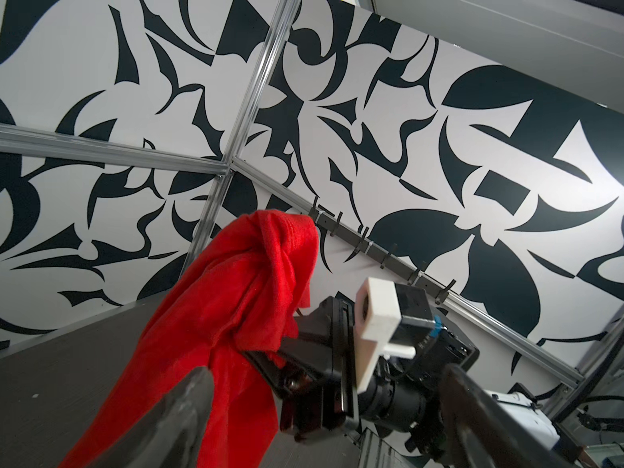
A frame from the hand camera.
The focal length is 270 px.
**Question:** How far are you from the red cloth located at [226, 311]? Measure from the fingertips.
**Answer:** 111 millimetres.

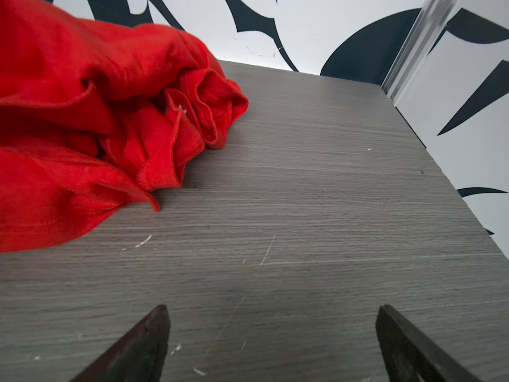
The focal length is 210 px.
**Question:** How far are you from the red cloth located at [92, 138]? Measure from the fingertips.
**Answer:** 175 millimetres.

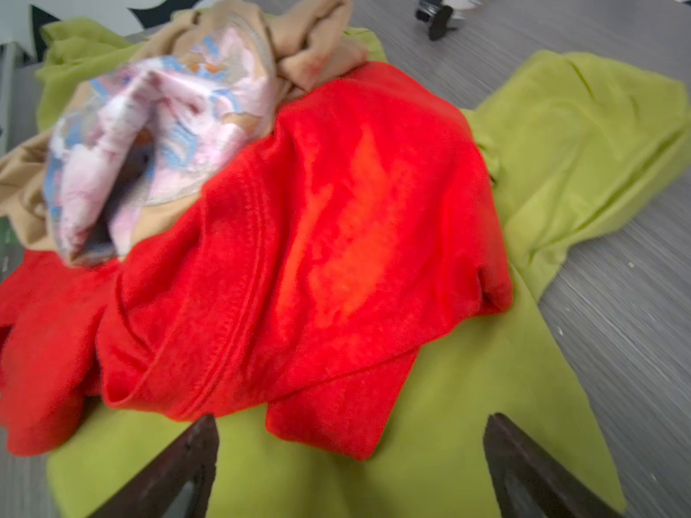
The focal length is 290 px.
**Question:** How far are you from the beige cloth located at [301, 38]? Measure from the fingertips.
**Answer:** 164 millimetres.

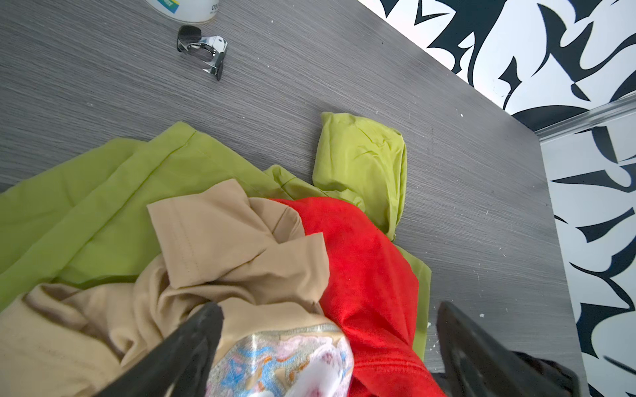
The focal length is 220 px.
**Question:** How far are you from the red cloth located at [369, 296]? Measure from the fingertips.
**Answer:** 109 millimetres.

